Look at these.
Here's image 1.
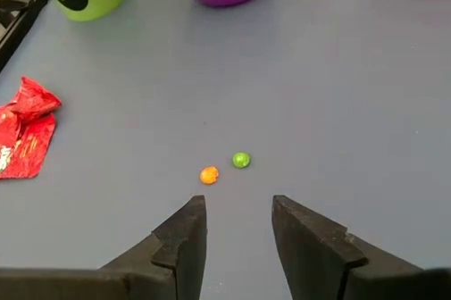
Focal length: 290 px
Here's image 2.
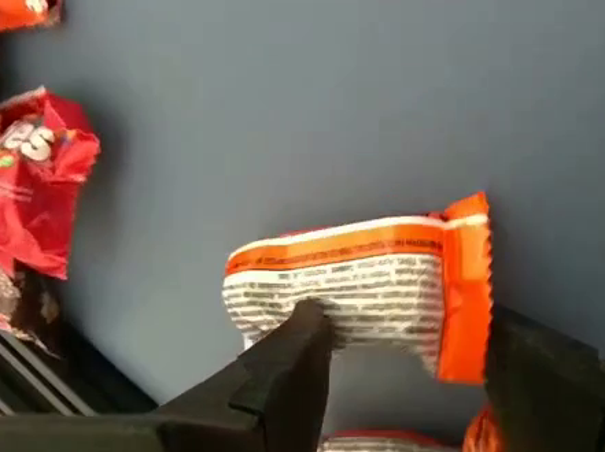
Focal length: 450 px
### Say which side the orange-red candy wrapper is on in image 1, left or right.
left

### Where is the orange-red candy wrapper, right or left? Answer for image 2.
right

